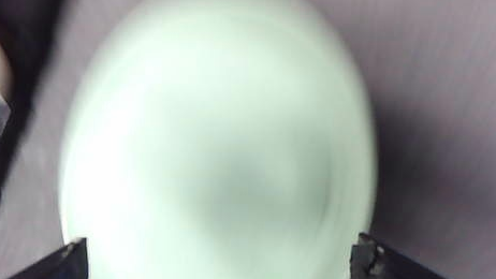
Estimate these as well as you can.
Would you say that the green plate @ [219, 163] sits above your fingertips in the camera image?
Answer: Yes.
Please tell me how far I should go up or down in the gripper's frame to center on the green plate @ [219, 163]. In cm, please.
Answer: Down 3.3cm.
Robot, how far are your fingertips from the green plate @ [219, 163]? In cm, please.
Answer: 15.2cm.
